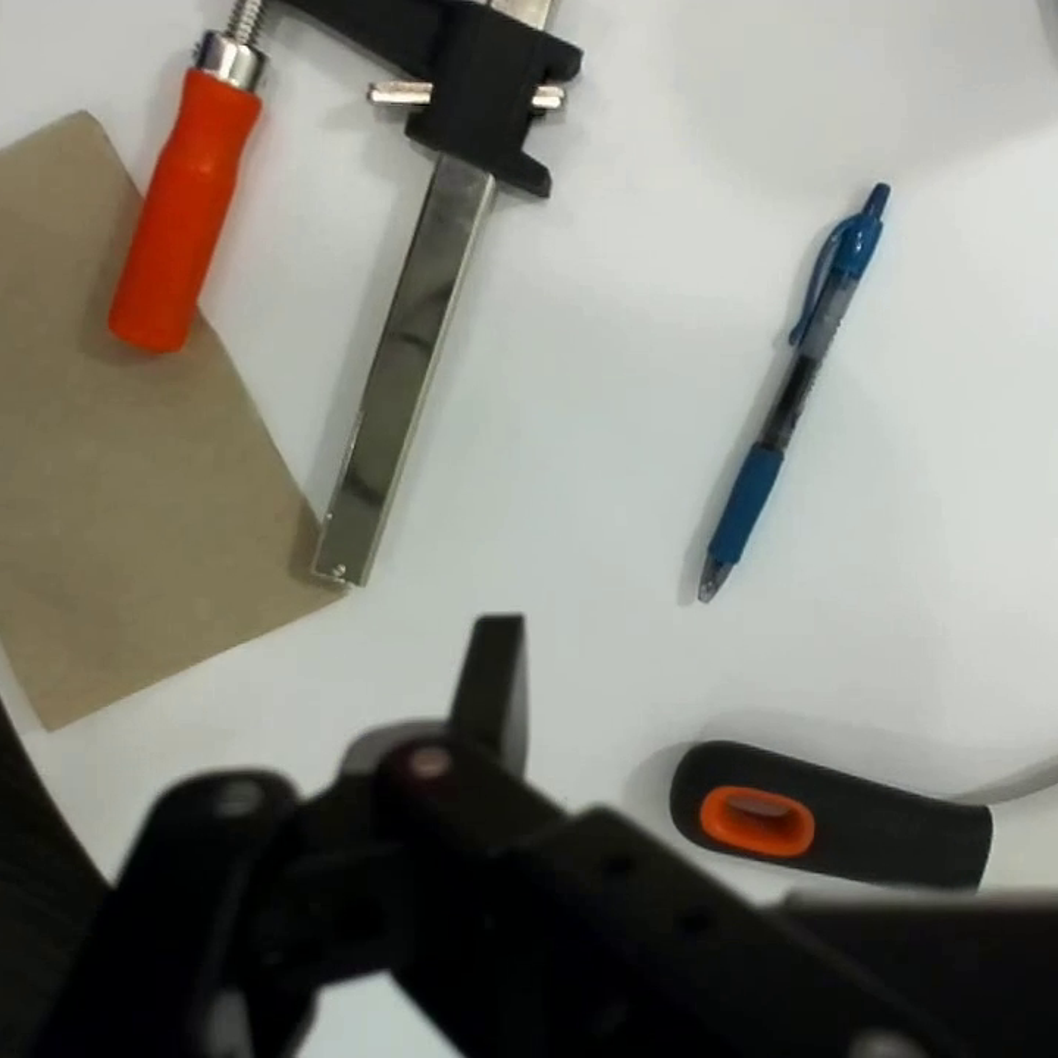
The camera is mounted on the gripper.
Lengthwise, the black handle comes in at around 4 in.
The Euclidean distance from the black handle near column 882, row 823 to the pen near column 792, row 400 measures 5 in.
